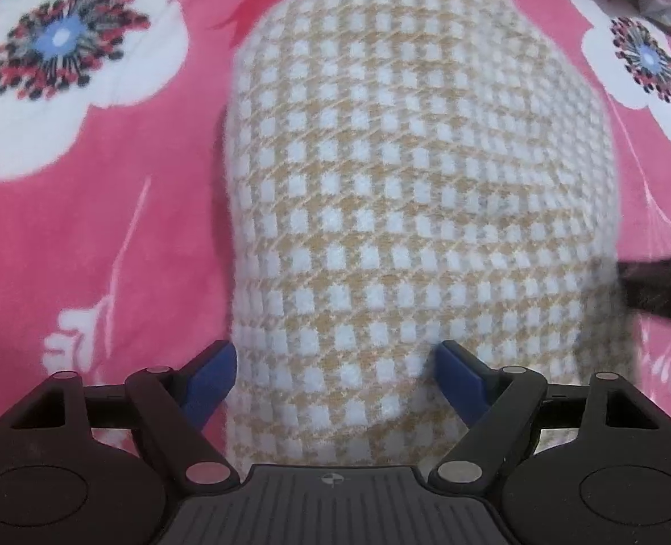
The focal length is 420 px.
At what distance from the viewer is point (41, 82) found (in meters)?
0.230

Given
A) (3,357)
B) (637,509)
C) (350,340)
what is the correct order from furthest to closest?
1. (3,357)
2. (350,340)
3. (637,509)

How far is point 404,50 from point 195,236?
5.71 inches

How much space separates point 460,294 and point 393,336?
0.107ft

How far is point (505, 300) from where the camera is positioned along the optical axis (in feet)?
0.538

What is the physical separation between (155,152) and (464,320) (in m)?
0.198

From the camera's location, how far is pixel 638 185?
11.79 inches

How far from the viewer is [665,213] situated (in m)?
0.297

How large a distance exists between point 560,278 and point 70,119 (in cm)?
30.2

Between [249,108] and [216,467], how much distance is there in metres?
0.142

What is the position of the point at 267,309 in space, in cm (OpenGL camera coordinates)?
(-2.4, -1.3, -15.0)

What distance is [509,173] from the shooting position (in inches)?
6.86

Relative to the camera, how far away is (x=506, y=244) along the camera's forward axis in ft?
0.554

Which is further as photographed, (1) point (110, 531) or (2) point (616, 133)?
(2) point (616, 133)

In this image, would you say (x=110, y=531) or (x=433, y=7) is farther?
(x=433, y=7)

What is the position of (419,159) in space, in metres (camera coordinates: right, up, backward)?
(0.033, 0.044, -0.161)

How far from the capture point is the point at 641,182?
0.988ft

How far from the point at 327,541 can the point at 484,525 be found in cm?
2.3

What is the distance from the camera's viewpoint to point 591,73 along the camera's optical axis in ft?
1.067

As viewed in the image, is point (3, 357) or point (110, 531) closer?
point (110, 531)

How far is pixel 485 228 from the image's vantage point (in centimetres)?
16.6

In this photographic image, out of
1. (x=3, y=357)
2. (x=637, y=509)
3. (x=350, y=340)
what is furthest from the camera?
(x=3, y=357)

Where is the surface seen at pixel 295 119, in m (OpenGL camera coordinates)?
(-0.016, 0.060, -0.159)
